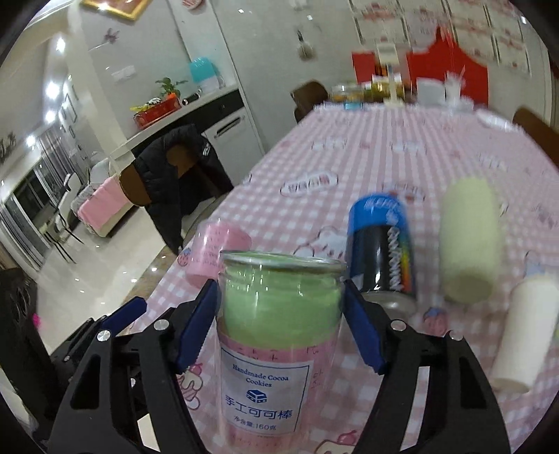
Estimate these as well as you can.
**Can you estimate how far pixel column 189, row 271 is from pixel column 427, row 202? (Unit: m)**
0.314 m

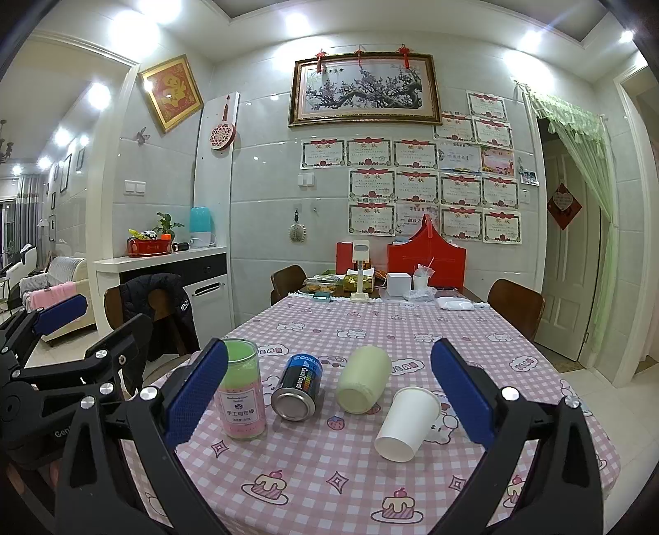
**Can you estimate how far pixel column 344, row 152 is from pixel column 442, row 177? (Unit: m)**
0.603 m

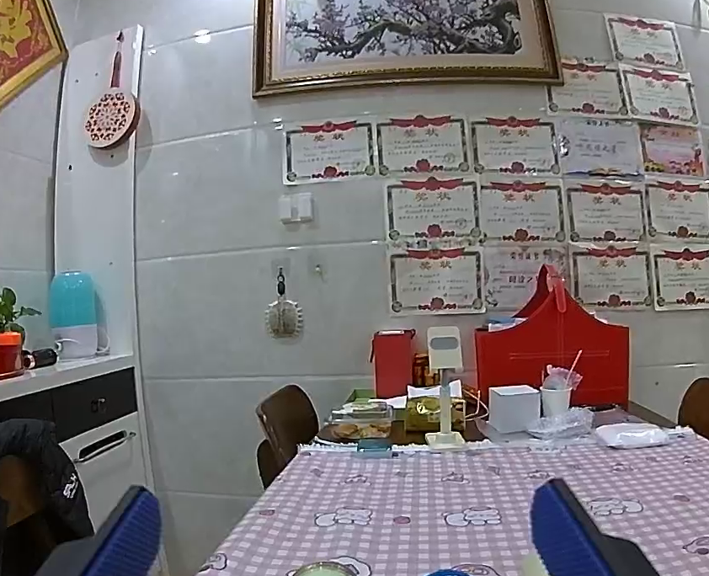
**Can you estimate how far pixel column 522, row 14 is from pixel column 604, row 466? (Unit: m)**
1.379 m

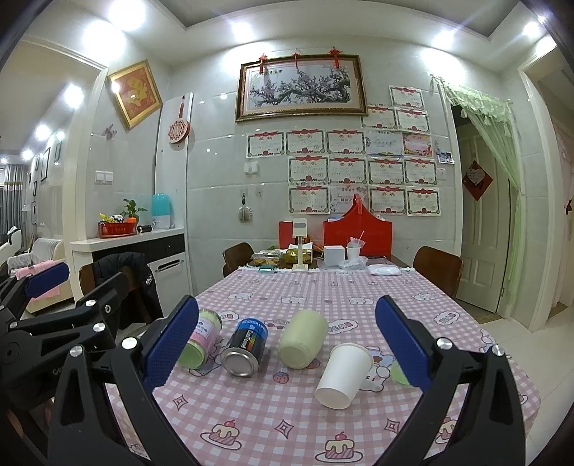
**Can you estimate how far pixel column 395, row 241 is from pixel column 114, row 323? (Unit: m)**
1.719 m

